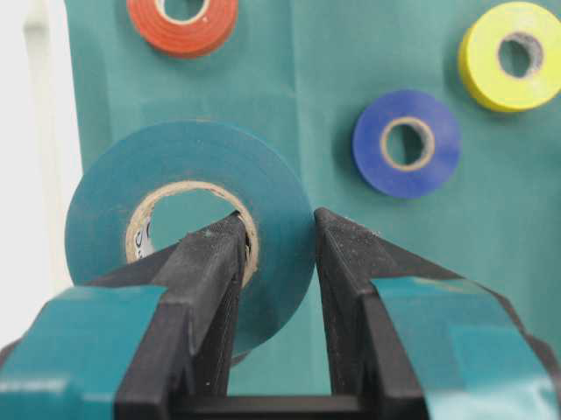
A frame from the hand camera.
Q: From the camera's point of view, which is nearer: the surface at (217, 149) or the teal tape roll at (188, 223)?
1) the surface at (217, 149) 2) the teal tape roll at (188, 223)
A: 1
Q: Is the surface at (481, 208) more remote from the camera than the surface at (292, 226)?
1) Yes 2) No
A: 1
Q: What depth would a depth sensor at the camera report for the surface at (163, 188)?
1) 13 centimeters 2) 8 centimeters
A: 1
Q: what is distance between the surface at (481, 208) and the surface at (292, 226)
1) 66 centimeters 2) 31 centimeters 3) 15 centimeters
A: 2
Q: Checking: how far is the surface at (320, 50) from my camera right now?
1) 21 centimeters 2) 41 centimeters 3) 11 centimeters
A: 2
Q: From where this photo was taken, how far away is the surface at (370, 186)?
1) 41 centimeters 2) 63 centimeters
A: 1
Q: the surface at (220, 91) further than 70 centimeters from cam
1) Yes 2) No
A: 2
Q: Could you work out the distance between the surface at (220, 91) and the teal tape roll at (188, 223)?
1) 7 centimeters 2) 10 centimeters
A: 2
